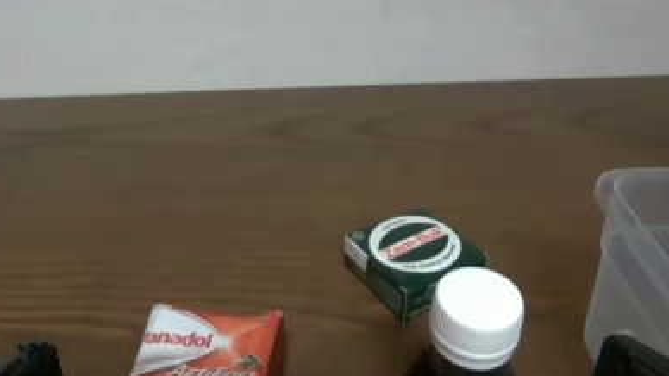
Distance of the spot at (390, 213) relative to the spot at (426, 316) (m)? Tell me briefly. Just about 0.108 metres.
What is the distance between the camera and the spot at (464, 14) (m)? Tell me briefly. It's 0.582 metres away.
Can you tell me whether the spot at (426, 316) or the spot at (390, 213) is closer to the camera? Tell me briefly. the spot at (426, 316)
